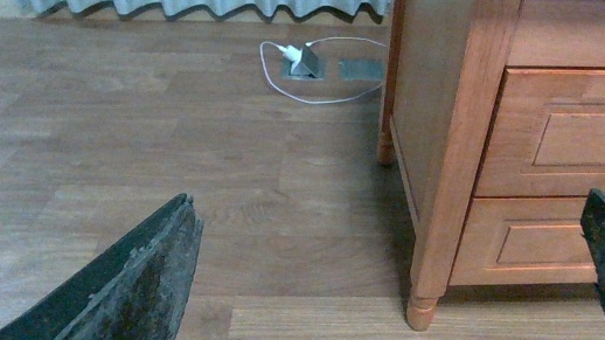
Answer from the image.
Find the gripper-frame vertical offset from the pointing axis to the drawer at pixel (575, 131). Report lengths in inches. down: 6.4 inches
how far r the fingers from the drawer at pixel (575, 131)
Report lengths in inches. 15.7 inches
